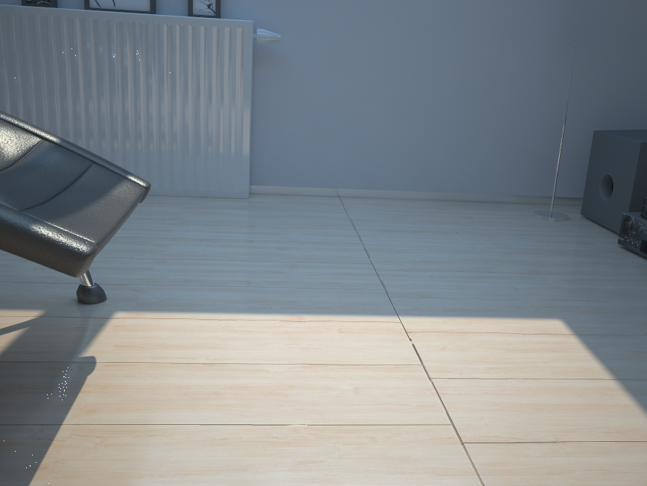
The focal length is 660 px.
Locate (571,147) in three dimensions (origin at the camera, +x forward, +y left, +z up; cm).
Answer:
(329, -125, 48)

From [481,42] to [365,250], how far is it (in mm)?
1351

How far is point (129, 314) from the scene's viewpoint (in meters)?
1.71

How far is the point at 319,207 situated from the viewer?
301cm

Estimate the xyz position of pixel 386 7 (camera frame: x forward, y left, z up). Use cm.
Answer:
(303, -29, 109)

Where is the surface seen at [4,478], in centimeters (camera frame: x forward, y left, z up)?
(106, 51, -37)

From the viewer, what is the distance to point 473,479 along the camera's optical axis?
1.12 metres

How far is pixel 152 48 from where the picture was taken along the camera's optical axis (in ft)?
9.45

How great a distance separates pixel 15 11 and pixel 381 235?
5.94ft

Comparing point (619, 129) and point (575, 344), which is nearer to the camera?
point (575, 344)

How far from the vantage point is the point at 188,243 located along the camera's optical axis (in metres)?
2.36

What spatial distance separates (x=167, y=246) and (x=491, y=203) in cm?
172

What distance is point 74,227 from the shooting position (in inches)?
45.4

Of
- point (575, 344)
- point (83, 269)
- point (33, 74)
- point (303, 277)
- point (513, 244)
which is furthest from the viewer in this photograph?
point (33, 74)

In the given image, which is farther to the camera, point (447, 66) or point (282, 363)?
point (447, 66)

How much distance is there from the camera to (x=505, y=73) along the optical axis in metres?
3.16

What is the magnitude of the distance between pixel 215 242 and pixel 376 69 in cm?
126

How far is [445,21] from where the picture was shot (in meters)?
3.07

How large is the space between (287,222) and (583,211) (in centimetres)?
144

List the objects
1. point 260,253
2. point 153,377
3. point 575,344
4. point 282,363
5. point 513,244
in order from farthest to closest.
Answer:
point 513,244, point 260,253, point 575,344, point 282,363, point 153,377

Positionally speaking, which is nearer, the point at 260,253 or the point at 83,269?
the point at 83,269

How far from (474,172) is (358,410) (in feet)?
7.21

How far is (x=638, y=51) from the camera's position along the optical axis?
3185 millimetres
